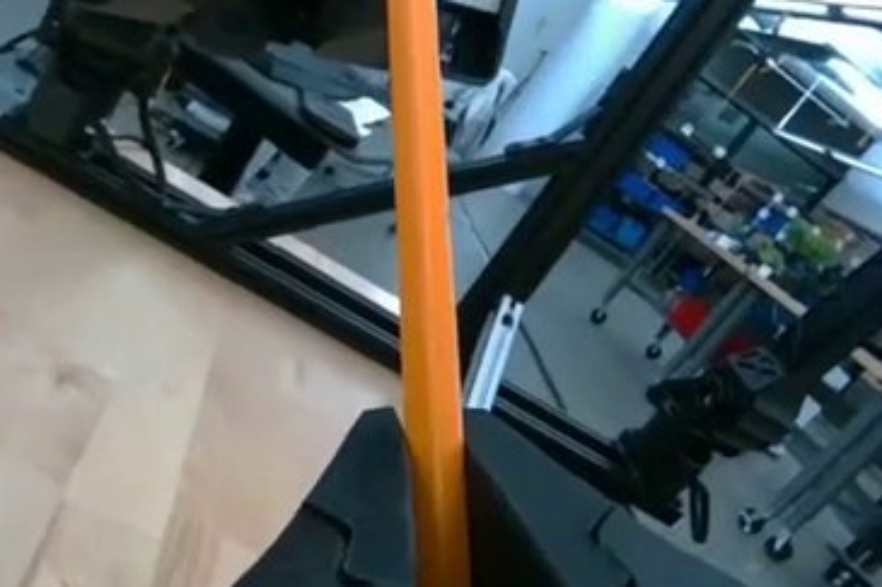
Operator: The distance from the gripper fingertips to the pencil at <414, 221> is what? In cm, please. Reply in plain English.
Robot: The straight-line distance between the gripper tips and the pencil at <414, 221> is 3.4 cm.
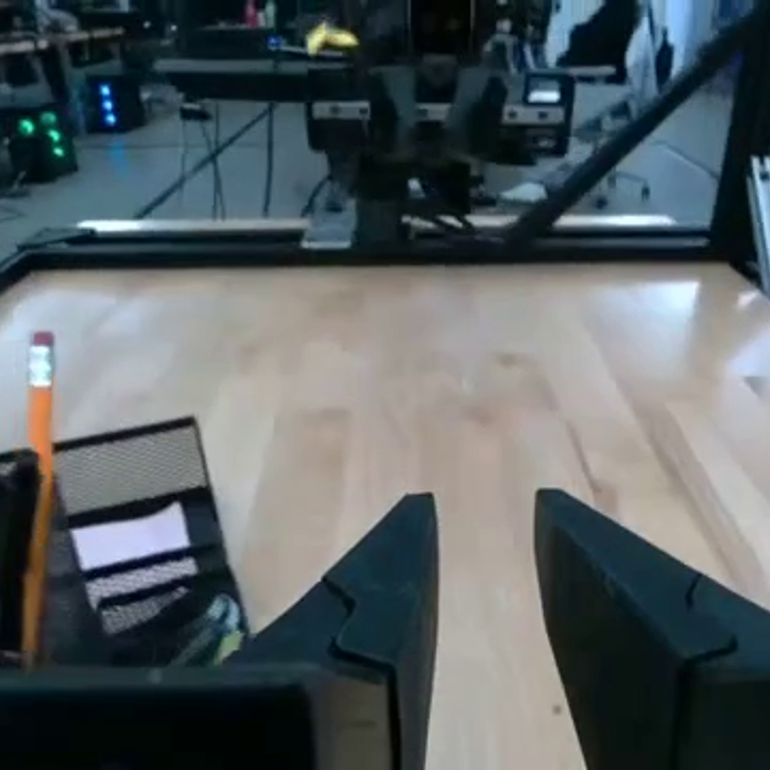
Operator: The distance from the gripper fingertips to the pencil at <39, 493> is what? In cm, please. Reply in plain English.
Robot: The straight-line distance between the gripper tips and the pencil at <39, 493> is 17.7 cm.
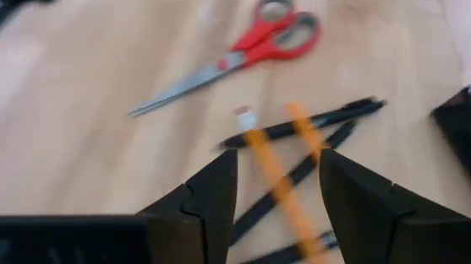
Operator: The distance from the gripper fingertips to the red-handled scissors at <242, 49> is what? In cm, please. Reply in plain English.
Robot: The straight-line distance between the gripper tips and the red-handled scissors at <242, 49> is 14.7 cm.
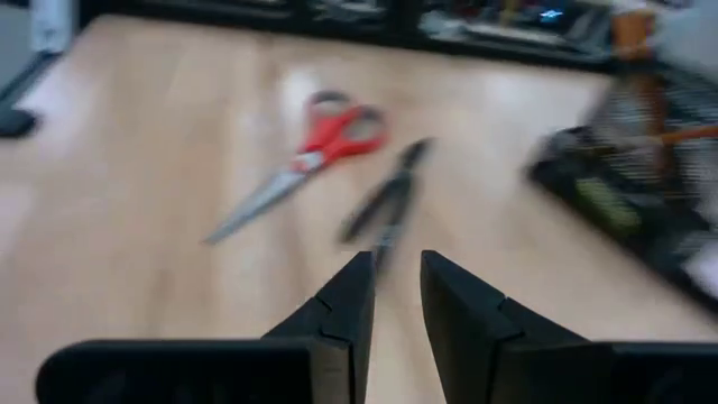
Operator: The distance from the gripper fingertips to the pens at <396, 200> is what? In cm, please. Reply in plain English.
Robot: The straight-line distance between the gripper tips and the pens at <396, 200> is 13.9 cm.
